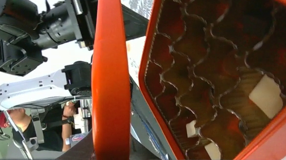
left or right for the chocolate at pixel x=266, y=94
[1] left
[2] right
2
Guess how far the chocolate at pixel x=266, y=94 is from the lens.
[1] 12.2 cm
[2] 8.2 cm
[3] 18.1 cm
3
